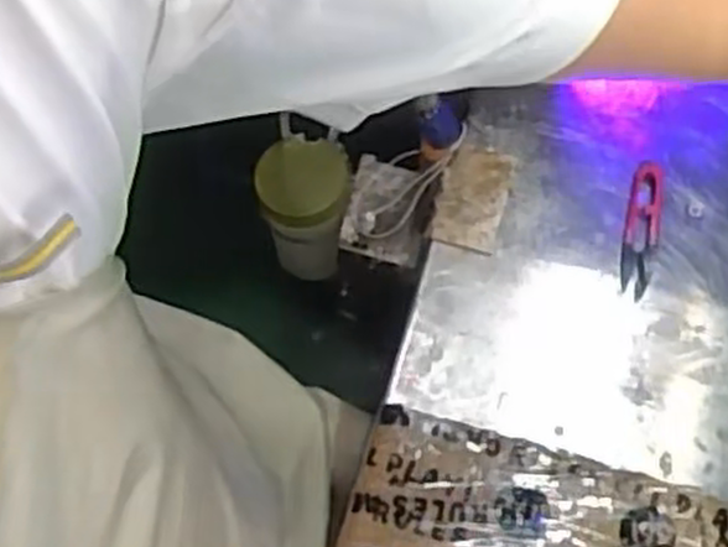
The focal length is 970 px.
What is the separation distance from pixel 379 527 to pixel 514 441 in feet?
0.329

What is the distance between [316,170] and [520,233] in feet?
0.575

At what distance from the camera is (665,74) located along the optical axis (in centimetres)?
30.3

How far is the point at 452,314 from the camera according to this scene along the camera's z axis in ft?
2.177

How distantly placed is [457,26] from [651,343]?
442 millimetres

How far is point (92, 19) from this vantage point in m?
0.240

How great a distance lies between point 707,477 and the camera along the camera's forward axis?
0.618 m

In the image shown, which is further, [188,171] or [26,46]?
[188,171]

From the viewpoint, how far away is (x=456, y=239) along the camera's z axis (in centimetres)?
68.7

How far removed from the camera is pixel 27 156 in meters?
0.250

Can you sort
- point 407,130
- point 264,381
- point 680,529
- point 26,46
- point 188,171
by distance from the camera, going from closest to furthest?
point 26,46, point 680,529, point 264,381, point 407,130, point 188,171

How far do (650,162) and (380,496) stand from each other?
31.6cm

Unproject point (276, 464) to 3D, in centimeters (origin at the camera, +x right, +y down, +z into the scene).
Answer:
(-5.8, 12.6, 64.8)

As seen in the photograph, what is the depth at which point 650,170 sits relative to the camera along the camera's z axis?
2.319 feet

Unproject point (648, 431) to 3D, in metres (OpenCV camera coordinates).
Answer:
(0.184, 0.102, 0.630)

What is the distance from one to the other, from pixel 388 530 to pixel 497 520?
6.7 cm

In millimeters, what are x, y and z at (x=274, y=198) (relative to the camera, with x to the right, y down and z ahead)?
(-70, -59, 755)

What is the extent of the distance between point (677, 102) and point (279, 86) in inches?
20.39

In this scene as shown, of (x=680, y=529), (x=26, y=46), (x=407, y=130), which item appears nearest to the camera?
(x=26, y=46)

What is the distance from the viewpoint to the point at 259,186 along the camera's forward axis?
0.754 m

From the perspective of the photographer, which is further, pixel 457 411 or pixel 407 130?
pixel 407 130

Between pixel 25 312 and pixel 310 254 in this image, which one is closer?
pixel 25 312

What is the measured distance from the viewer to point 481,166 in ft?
2.330
